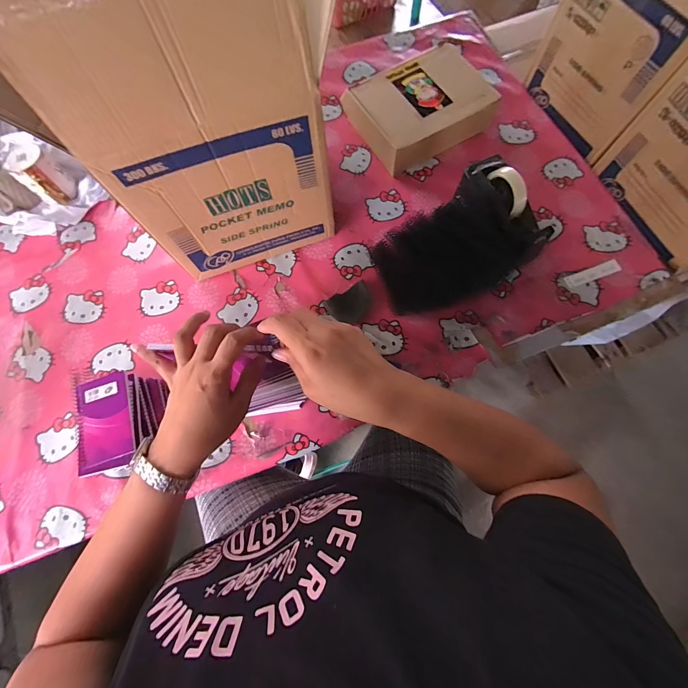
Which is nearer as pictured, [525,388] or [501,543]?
[501,543]

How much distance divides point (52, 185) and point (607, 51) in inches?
44.60

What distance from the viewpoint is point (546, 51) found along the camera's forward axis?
0.678 metres

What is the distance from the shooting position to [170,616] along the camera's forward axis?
25.1cm

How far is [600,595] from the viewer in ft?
0.620

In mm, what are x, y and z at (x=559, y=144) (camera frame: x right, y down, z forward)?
(482, -446, 705)

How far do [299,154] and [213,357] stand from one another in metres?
0.341

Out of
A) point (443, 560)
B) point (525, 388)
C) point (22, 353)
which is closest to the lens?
point (443, 560)

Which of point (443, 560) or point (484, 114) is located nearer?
point (443, 560)

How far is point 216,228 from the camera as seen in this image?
54.8 cm

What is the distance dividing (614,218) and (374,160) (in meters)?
0.518

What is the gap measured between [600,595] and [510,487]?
0.109 metres

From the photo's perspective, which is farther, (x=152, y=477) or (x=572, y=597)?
(x=152, y=477)

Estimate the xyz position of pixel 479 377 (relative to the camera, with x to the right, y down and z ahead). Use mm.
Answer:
(555, 138, 1287)

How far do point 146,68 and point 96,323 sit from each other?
48.7cm

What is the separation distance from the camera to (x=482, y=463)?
0.300 meters

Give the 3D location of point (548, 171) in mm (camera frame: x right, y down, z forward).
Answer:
(449, -378, 691)

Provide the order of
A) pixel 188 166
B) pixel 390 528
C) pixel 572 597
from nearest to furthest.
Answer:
1. pixel 572 597
2. pixel 390 528
3. pixel 188 166

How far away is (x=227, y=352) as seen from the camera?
0.974ft

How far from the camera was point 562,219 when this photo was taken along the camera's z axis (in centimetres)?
65.9

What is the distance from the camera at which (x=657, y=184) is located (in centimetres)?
58.3

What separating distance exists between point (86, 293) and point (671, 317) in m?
1.818

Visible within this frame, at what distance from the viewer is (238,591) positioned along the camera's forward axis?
0.258 metres
